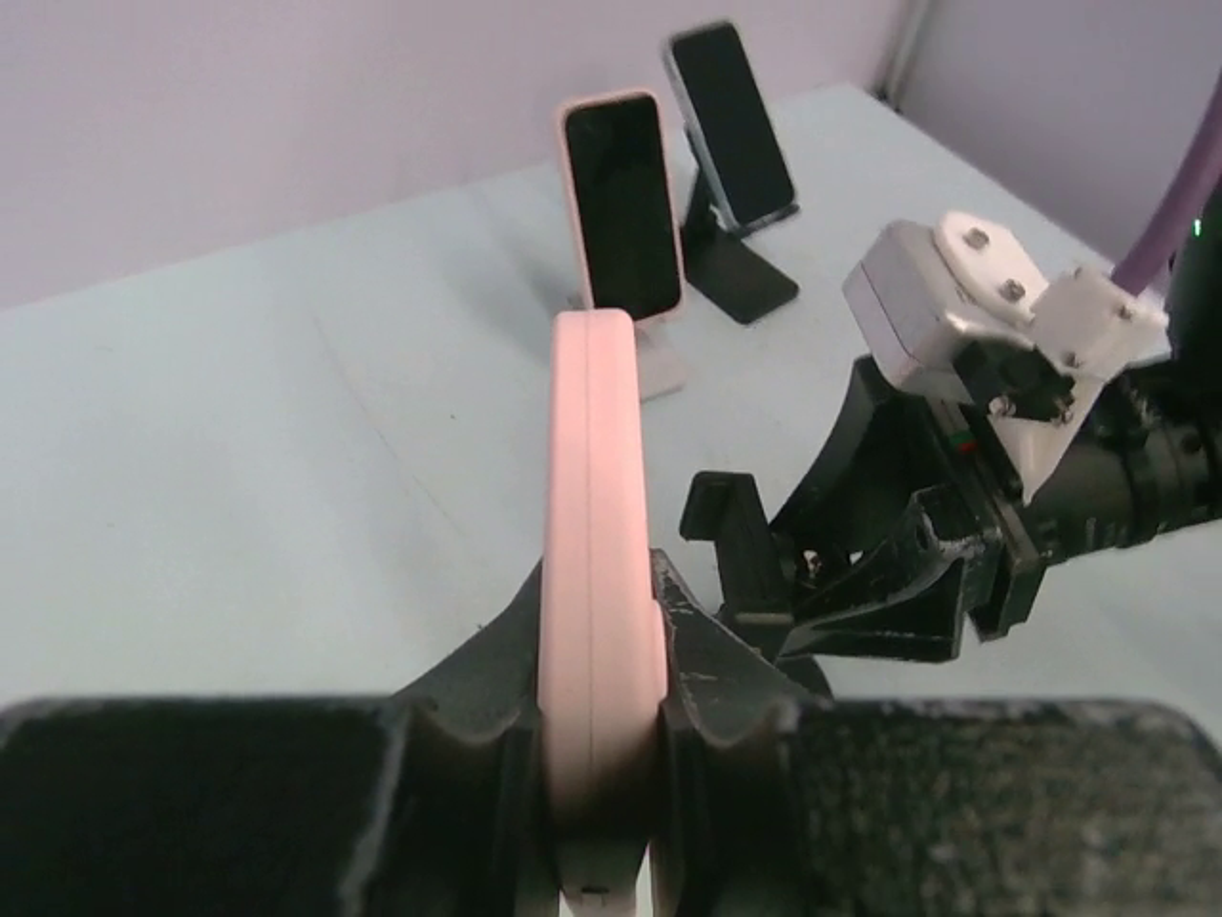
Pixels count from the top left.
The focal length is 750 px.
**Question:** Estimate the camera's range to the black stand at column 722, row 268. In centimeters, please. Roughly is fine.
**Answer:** 65cm

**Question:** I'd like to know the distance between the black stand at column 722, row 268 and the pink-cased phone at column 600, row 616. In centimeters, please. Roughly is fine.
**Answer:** 60cm

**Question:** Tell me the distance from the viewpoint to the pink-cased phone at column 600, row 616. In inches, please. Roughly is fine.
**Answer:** 3in

